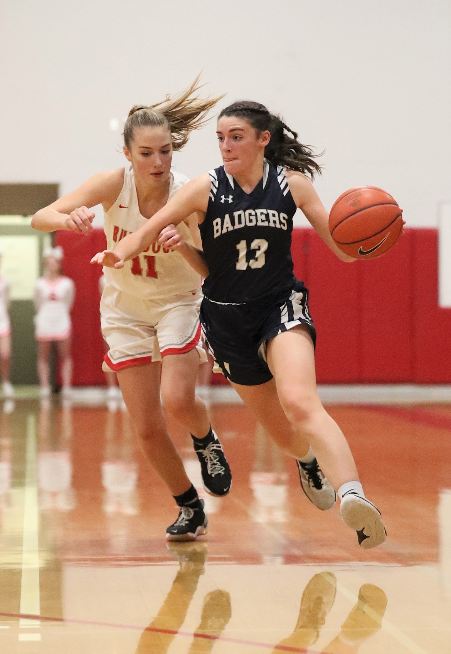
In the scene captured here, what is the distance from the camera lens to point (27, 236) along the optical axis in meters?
22.5

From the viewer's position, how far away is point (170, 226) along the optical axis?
233 inches

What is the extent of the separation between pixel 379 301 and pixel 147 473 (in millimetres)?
10729

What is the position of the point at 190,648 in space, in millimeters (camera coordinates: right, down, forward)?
(-88, 805, 4328)

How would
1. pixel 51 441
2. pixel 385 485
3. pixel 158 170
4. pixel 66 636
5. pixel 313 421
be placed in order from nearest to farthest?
pixel 66 636 < pixel 313 421 < pixel 158 170 < pixel 385 485 < pixel 51 441

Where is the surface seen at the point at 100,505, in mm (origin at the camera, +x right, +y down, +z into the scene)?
(-593, 847, 8227)

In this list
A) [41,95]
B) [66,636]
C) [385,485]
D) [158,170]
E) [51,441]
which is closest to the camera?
[66,636]

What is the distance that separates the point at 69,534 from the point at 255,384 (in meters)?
1.21

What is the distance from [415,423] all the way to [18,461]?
494 centimetres

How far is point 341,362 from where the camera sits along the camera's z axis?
20484 mm

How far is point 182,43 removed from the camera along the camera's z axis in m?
20.5

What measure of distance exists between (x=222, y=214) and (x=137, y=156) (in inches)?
25.1

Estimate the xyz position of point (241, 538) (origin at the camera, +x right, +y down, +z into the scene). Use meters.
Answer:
(0.06, 0.84, 6.85)

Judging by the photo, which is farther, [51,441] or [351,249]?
[51,441]

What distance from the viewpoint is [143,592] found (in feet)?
17.5

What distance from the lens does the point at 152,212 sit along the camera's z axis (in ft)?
22.3

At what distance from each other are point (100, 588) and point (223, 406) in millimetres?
12603

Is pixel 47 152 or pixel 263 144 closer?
pixel 263 144

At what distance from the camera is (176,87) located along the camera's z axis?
804 inches

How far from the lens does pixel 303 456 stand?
673 centimetres

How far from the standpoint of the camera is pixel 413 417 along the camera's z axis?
52.0 feet

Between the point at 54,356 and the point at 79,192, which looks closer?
the point at 79,192

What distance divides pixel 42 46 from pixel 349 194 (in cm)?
1454
